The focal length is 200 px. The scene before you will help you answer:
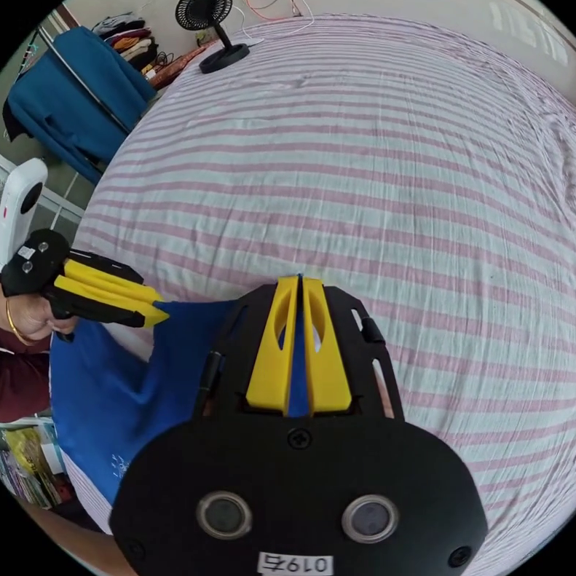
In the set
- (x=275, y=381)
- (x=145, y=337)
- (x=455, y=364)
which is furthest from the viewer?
(x=145, y=337)

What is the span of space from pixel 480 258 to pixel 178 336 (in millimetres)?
298

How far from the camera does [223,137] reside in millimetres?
244

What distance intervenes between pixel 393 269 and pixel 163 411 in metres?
0.265

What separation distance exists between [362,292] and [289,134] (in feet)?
0.693

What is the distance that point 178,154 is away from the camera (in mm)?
264

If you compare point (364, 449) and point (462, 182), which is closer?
point (364, 449)

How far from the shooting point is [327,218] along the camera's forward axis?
0.179 metres

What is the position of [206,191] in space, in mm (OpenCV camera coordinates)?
(-103, -118, 227)

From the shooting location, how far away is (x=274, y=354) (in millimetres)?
75

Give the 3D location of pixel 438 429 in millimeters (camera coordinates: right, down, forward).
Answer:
(123, 121, 117)

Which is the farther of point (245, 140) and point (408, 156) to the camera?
point (245, 140)

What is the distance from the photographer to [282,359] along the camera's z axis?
7.3cm

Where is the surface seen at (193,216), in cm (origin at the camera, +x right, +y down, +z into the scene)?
(-11.5, -8.5, 22.4)

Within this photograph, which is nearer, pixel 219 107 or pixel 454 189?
pixel 454 189

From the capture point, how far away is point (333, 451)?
0.042 metres

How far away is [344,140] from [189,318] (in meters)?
0.254

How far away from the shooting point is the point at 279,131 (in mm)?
218

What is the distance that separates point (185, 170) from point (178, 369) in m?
0.263

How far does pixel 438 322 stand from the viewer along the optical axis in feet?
0.449

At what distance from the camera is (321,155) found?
19.5 centimetres

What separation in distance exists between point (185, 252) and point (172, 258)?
0.020 metres

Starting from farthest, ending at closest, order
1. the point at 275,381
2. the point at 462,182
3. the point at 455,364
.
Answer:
the point at 462,182, the point at 455,364, the point at 275,381
